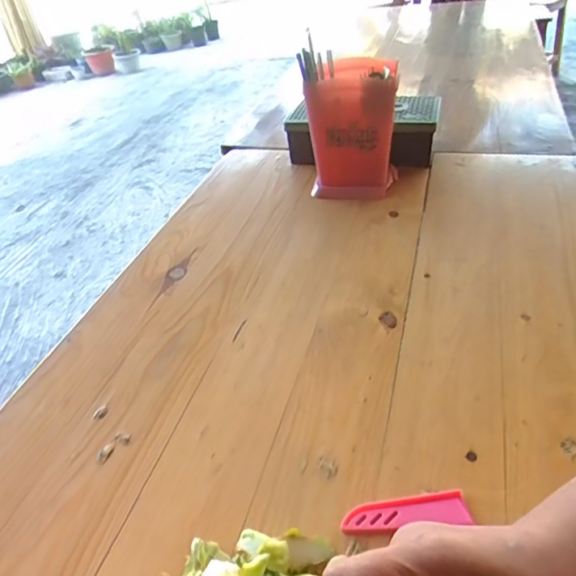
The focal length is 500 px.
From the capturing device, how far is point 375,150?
0.70 meters

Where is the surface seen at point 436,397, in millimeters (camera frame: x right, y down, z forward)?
(128, 95, 433)

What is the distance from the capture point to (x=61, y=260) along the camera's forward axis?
2204 millimetres

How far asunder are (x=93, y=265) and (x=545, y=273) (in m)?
1.93

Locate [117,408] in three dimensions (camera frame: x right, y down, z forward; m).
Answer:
(-0.159, 0.112, 0.468)

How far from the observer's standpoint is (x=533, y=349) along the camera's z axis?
461 mm

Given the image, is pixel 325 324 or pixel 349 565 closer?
pixel 349 565

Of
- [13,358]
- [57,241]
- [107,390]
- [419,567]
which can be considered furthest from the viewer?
[57,241]

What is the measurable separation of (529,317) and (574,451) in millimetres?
144

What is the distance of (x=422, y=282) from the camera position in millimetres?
559

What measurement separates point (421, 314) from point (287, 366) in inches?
5.95

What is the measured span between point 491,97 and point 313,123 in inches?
23.71

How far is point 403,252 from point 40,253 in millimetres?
2119

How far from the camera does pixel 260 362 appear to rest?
0.49 m

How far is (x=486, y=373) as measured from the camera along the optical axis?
17.55 inches

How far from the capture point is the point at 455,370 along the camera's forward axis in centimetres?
45.3

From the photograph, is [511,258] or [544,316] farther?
[511,258]

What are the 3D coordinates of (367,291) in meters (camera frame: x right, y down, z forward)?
(0.089, 0.004, 0.559)

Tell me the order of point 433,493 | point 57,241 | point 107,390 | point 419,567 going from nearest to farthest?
1. point 419,567
2. point 433,493
3. point 107,390
4. point 57,241

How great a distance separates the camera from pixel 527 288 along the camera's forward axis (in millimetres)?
522

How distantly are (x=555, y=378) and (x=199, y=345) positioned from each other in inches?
13.23

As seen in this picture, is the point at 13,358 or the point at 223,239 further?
the point at 13,358

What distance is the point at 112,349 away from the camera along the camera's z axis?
53.1cm
